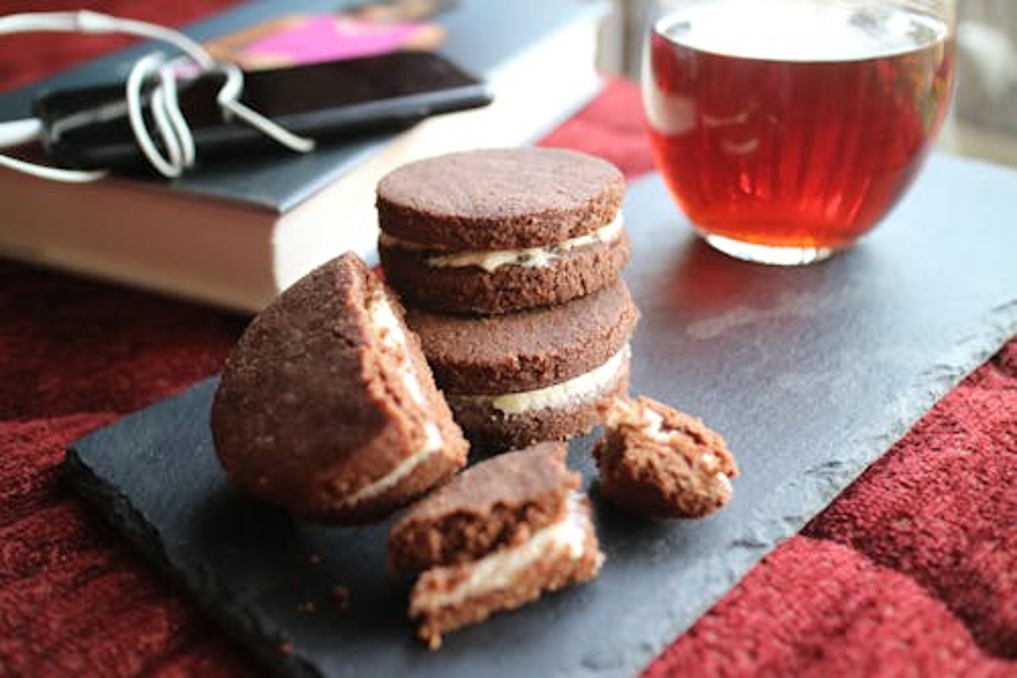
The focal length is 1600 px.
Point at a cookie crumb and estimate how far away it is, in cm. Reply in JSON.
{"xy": [662, 461], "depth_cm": 31.8}
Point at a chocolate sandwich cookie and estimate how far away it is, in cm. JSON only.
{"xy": [334, 402], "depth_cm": 30.7}
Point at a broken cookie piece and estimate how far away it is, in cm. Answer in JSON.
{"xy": [495, 540], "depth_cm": 29.8}
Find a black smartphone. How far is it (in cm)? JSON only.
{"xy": [269, 96], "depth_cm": 45.2}
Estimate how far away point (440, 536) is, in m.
0.297
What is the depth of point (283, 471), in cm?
30.7
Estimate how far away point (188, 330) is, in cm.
42.5
